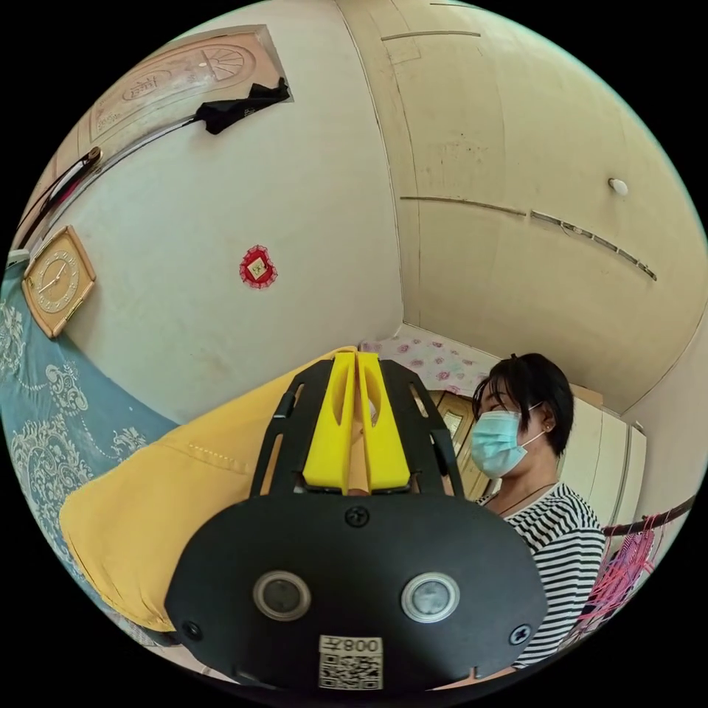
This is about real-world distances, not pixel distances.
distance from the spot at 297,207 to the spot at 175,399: 1.45 m
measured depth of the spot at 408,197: 1.52 m
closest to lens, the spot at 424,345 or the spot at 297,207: The spot at 297,207
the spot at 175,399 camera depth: 0.99 m
